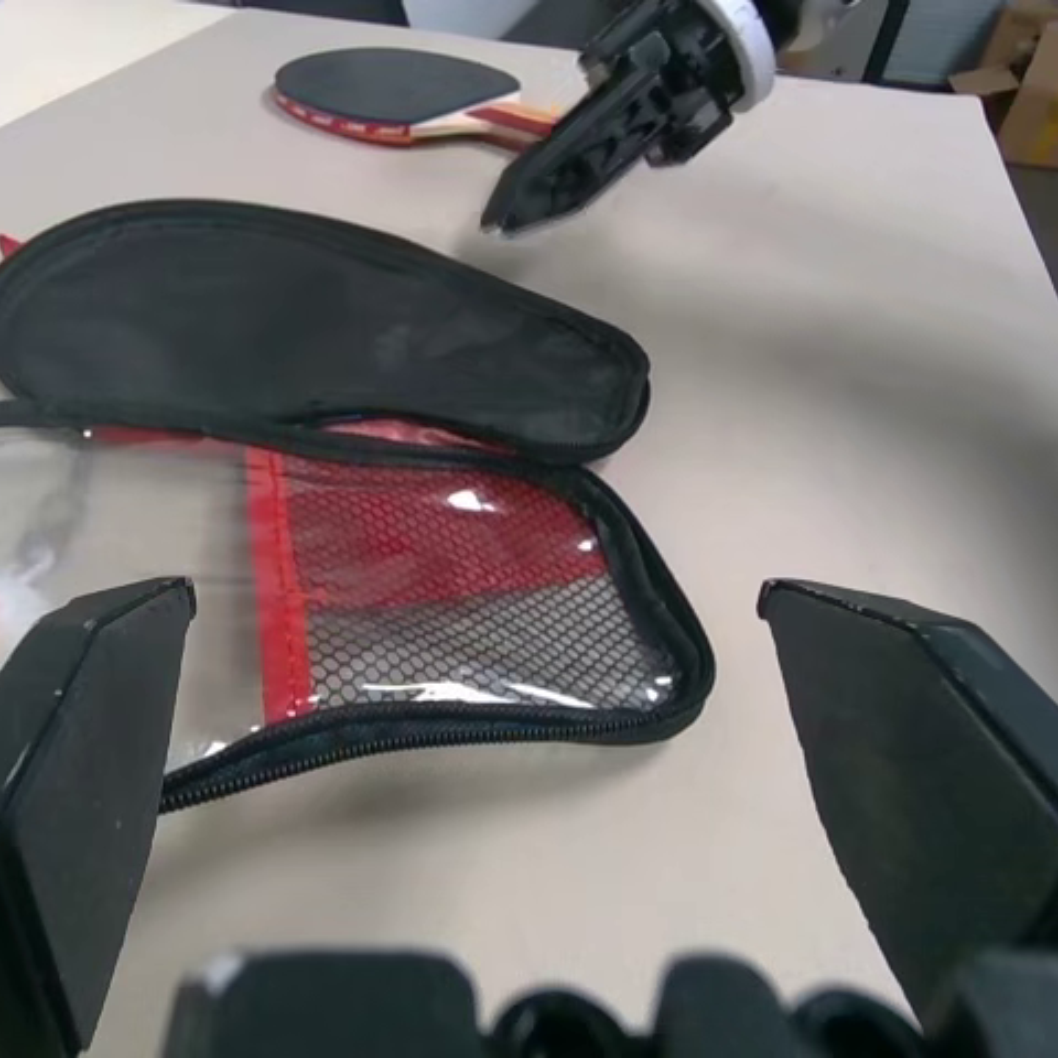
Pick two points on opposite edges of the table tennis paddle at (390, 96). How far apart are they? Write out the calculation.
Physical span ~ 16.5 cm
Opposite edges: (274, 94), (516, 99)
Apparent span = sqrt((516 - 274)**2 + (99 - 94)**2) = 242 px
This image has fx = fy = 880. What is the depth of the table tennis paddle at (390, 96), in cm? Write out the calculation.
Depth = focal length * physical span / apparent span = 880 * 16.5 / 242 = 60.0 cm
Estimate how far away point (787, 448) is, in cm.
31.6
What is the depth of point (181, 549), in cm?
26.9
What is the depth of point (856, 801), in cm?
8.4
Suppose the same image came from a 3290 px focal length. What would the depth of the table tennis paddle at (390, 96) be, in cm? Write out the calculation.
Depth = focal length * physical span / apparent span = 3290 * 16.5 / 242 = 224.3 cm
